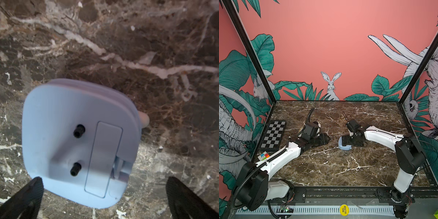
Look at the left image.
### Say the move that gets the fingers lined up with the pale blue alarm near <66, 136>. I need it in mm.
left by 27 / up by 34

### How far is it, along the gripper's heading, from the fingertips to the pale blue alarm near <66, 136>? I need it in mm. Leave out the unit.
9

